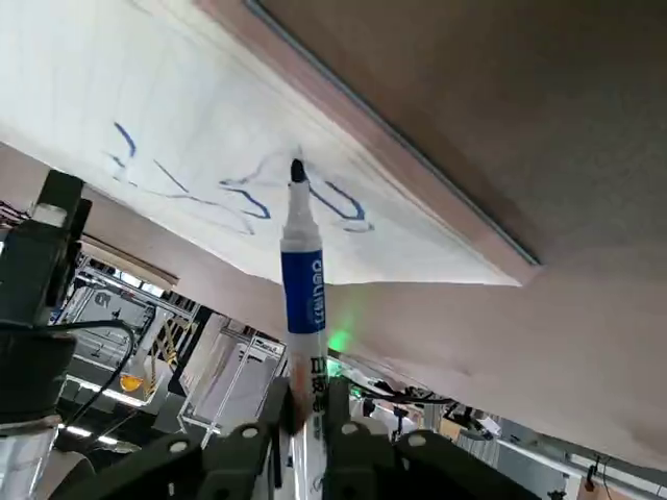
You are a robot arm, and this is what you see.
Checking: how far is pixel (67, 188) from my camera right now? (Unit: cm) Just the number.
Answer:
27.1
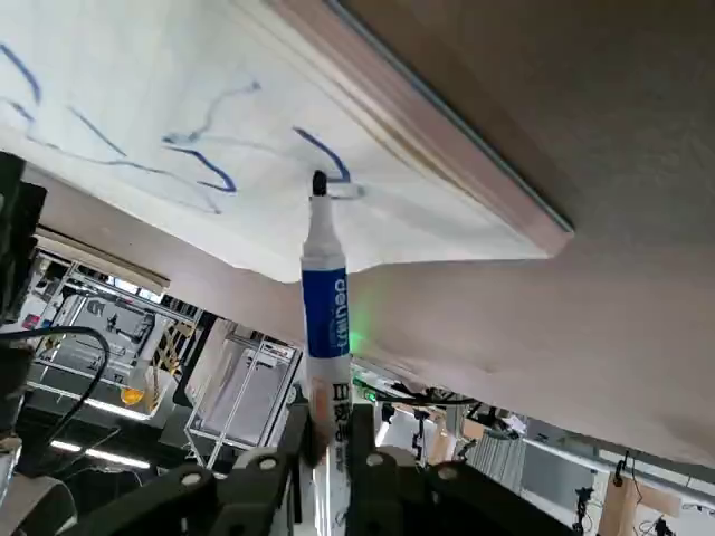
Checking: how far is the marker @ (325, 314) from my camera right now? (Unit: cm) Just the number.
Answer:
12.5
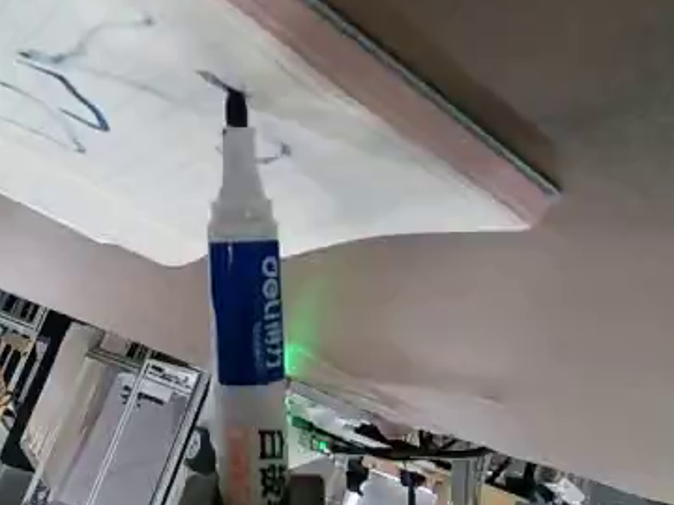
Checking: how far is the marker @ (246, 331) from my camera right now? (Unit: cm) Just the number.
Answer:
12.5
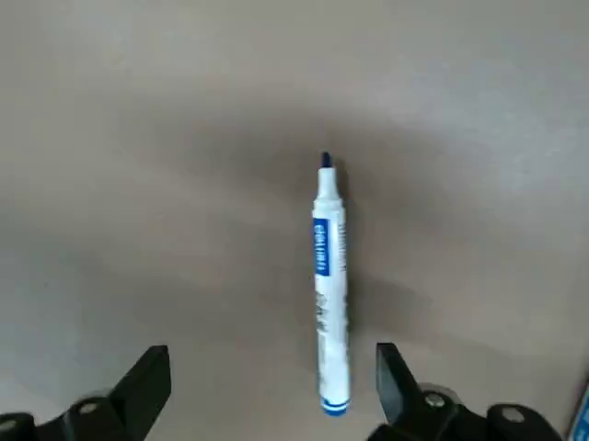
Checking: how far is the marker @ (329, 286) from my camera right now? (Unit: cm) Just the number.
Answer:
17.5
